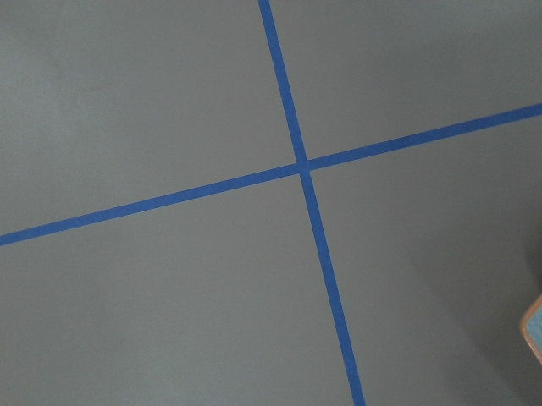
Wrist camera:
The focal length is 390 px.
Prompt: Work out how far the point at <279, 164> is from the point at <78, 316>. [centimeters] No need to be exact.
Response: approximately 24 centimeters

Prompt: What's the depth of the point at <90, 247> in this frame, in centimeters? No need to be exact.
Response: approximately 38 centimeters

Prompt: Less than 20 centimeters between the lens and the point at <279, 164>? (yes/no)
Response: no

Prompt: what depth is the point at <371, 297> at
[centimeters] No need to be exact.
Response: approximately 35 centimeters

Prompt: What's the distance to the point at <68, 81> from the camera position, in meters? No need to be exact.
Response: approximately 0.39 meters

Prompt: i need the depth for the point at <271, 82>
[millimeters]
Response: approximately 366 millimeters

